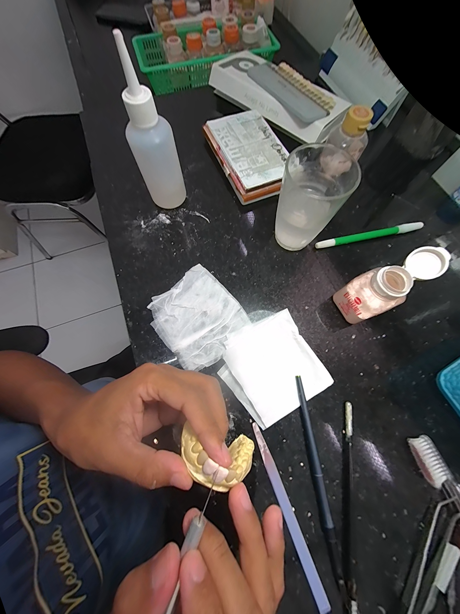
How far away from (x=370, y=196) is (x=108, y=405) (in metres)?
0.566

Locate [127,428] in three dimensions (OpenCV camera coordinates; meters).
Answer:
(-0.072, 0.085, 0.145)

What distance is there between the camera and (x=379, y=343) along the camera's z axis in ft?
0.754

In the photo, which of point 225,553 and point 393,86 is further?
point 393,86

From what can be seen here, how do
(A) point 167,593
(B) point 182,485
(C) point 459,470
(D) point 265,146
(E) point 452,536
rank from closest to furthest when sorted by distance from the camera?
(A) point 167,593 < (B) point 182,485 < (E) point 452,536 < (C) point 459,470 < (D) point 265,146

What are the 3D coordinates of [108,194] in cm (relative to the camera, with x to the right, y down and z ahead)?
(-17.2, -15.9, 29.2)

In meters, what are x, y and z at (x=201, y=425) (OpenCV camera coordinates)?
(-0.018, 0.074, 0.130)

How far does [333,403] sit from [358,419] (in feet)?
0.086

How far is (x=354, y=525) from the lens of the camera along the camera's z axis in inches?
7.03

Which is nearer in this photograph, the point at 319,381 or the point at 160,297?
the point at 319,381

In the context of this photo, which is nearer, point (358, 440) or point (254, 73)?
point (358, 440)

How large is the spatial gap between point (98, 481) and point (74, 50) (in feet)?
3.105

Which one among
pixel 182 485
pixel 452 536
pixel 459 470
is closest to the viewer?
pixel 182 485

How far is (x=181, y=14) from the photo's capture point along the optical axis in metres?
0.466

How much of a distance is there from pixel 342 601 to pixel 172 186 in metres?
0.425

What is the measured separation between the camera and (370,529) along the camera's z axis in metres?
0.178

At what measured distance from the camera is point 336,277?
25.6cm

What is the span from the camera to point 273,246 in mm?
267

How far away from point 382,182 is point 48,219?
113.2cm

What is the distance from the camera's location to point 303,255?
0.264 m

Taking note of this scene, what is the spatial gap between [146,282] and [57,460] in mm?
228

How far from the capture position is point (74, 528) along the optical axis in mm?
226

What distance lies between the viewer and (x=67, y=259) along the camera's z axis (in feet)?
3.829
